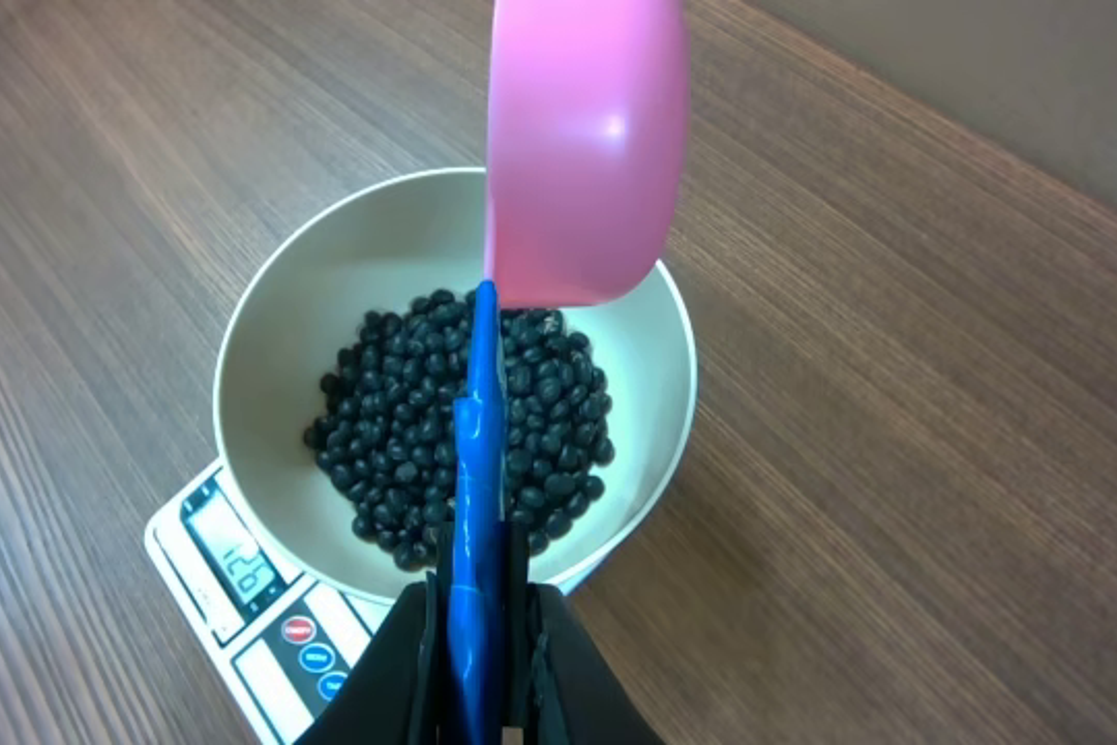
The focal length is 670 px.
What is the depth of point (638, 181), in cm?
12.5
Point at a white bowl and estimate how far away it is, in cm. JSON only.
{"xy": [389, 247], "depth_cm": 29.0}
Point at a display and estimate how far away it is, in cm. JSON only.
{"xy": [236, 555], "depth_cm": 30.0}
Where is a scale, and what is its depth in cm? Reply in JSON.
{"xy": [282, 630], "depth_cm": 28.2}
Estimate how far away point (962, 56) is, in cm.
35.4
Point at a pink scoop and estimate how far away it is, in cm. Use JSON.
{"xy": [590, 54], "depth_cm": 12.0}
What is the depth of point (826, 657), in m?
0.271
